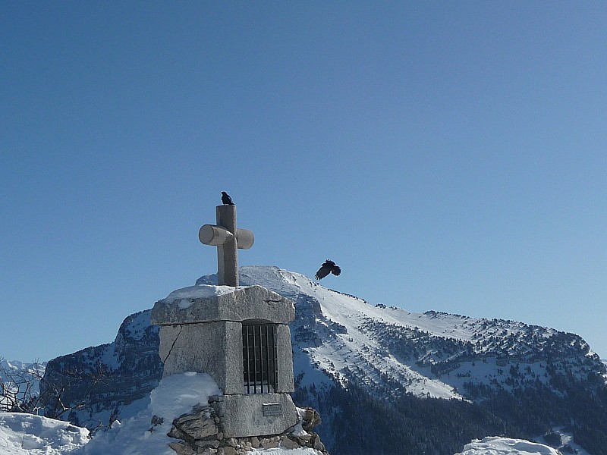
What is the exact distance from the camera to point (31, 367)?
1844 centimetres

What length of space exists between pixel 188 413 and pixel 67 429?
2.24 meters

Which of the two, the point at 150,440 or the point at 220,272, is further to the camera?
the point at 220,272

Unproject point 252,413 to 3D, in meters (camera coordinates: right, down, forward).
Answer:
(-0.63, 2.30, 8.27)

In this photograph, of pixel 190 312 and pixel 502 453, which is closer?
pixel 190 312

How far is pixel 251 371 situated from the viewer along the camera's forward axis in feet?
28.0

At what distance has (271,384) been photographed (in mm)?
8680

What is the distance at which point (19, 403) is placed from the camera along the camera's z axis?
50.3 feet

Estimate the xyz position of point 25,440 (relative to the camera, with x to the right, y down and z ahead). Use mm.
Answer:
(-3565, 2728, 8602)

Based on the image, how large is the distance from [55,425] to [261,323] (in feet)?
10.4

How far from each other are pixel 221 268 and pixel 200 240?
1.73ft

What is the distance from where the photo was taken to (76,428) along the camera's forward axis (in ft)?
29.6

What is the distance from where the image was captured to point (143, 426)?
7.88 m

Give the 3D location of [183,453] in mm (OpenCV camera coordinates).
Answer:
(-1356, 2561, 7613)

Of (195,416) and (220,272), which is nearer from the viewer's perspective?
(195,416)

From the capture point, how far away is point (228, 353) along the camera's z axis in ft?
26.8

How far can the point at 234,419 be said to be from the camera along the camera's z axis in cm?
808

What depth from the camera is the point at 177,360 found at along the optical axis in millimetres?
8484

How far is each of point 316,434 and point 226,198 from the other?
3.48 metres

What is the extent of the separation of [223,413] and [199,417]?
308 mm

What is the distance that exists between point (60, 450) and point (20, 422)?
0.96m
